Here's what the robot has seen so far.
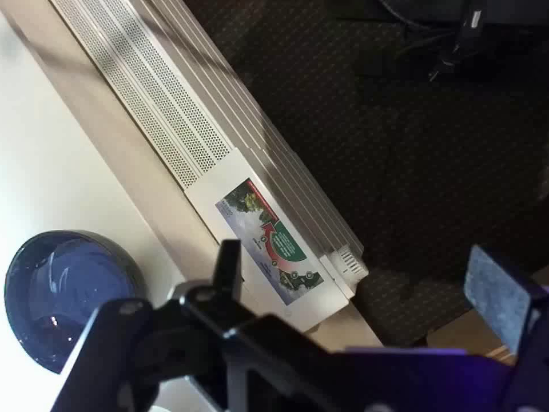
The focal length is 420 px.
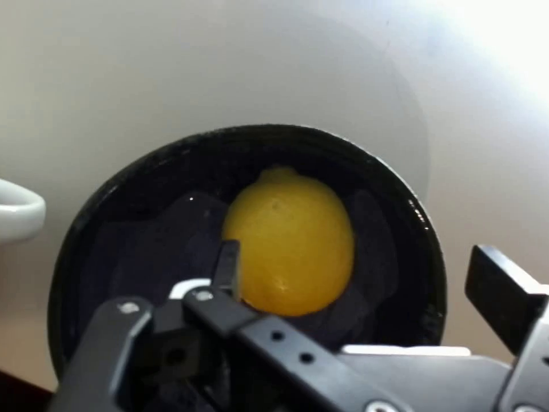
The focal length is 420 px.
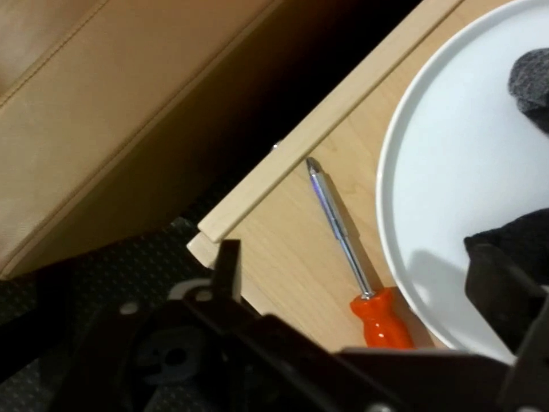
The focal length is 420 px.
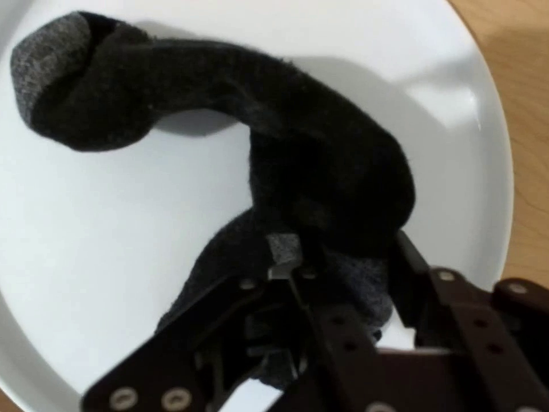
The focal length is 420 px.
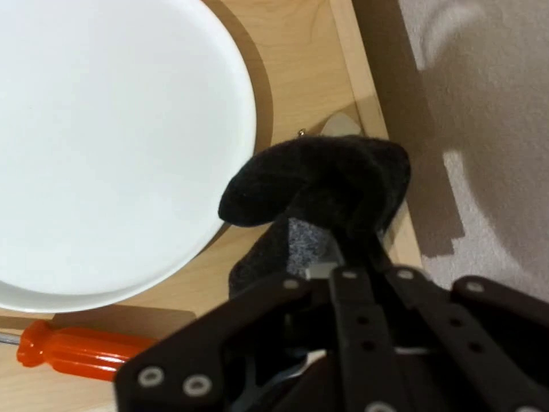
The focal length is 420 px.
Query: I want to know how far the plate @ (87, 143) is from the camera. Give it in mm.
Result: 308 millimeters.
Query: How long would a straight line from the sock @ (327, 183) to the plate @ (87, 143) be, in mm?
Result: 220 millimeters.
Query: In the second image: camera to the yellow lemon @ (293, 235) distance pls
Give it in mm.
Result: 205 millimeters.
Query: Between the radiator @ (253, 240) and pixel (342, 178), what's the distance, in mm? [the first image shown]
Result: 648 millimeters.
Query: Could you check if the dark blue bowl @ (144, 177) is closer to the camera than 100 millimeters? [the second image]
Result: Nope.
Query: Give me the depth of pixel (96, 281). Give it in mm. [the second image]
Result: 207 millimeters.
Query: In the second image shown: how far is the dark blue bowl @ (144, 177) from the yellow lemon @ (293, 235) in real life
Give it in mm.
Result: 77 millimeters.
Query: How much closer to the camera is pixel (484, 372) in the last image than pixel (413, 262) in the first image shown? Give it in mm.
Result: 1145 millimeters.
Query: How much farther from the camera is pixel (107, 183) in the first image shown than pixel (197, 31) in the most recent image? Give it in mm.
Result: 209 millimeters.
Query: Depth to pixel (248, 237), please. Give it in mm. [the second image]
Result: 205 millimeters.
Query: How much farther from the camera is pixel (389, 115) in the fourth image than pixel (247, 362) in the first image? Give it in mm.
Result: 124 millimeters.
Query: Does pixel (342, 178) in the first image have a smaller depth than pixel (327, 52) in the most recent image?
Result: Nope.
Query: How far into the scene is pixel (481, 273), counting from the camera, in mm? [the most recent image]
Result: 435 millimeters.
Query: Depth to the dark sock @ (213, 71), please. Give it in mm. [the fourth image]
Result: 125 millimeters.
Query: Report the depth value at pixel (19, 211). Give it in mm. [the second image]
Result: 156 millimeters.
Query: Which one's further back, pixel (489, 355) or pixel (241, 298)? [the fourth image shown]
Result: Pixel (241, 298).
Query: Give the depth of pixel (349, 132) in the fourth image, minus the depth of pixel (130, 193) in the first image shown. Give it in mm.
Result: -400 millimeters.
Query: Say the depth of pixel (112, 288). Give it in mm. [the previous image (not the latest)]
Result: 192 millimeters.
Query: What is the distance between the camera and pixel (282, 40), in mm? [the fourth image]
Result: 205 millimeters.
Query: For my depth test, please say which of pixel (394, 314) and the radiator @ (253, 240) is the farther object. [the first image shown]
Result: Pixel (394, 314).
